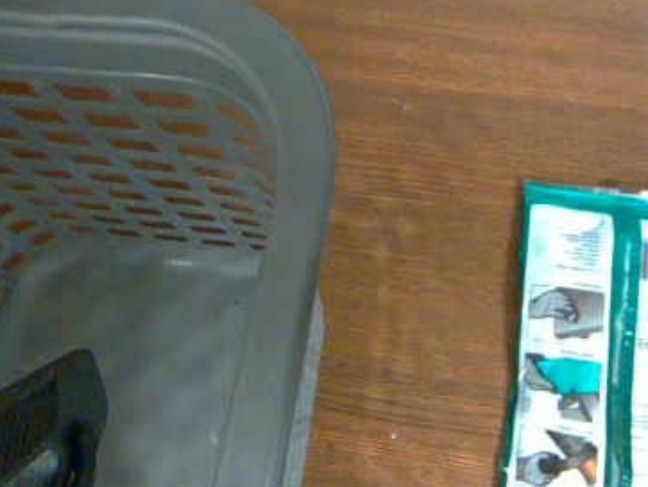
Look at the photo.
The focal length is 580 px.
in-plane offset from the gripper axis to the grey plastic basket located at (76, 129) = 0.147 m to the left; 0.026 m down
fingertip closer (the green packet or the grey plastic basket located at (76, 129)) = The grey plastic basket
